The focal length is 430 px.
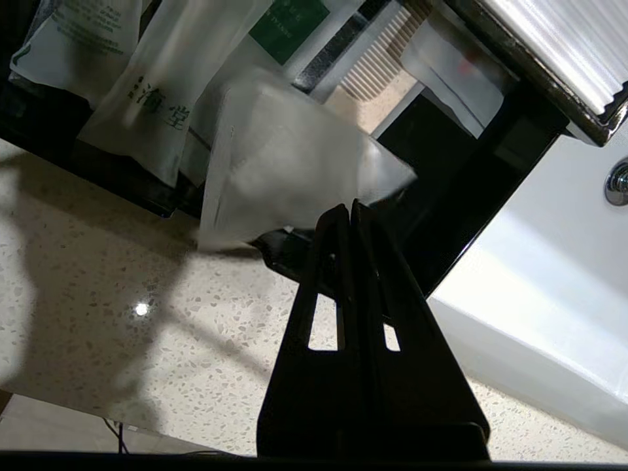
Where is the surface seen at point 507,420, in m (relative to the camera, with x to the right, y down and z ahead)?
(0.157, 0.151, 0.342)

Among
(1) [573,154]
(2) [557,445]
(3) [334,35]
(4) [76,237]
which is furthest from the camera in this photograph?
(1) [573,154]

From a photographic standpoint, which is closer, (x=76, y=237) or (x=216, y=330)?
(x=76, y=237)

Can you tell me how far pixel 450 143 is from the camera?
0.21 metres

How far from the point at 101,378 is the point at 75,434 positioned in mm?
1156

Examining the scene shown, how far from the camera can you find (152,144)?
6.62 inches

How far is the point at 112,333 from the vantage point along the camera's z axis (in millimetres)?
237

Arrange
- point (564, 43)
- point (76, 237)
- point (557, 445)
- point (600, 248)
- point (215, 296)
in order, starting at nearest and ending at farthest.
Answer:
point (564, 43)
point (76, 237)
point (215, 296)
point (557, 445)
point (600, 248)

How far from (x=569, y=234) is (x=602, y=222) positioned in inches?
1.65

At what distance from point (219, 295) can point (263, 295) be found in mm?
25

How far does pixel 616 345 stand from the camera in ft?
1.74

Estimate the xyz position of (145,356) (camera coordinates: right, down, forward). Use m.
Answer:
(-0.099, 0.071, 0.248)

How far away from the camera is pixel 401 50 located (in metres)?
0.19

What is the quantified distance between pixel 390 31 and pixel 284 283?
0.14 metres

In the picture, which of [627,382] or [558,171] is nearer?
[558,171]

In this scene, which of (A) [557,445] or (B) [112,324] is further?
(A) [557,445]

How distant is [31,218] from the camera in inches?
8.02

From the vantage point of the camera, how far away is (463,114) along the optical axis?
203 mm

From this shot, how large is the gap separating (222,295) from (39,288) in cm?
9.3

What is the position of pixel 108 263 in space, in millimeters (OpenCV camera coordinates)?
(-107, 15, 220)

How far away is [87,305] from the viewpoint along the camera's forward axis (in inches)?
8.95

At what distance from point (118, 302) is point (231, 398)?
0.10 m

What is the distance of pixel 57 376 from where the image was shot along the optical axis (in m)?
0.24
